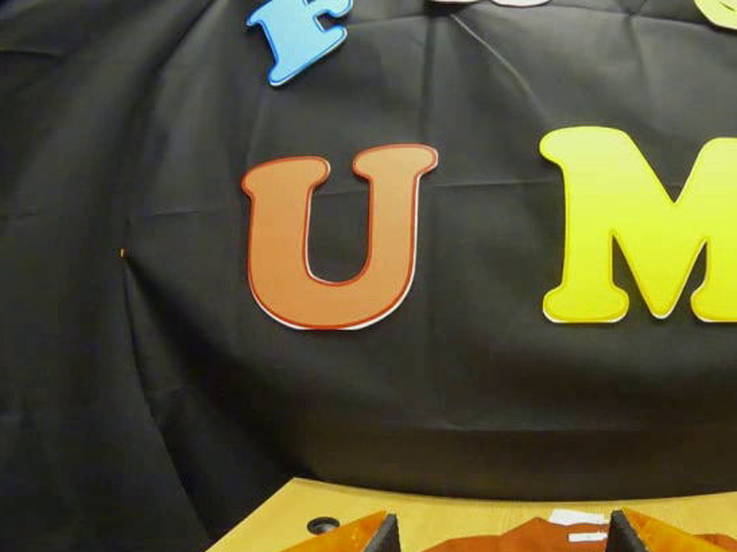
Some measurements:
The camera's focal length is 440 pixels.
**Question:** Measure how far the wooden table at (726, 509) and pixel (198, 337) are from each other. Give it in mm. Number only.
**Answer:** 911

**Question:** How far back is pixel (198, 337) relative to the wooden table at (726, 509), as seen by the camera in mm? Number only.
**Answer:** 313

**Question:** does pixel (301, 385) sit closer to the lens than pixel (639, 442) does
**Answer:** no

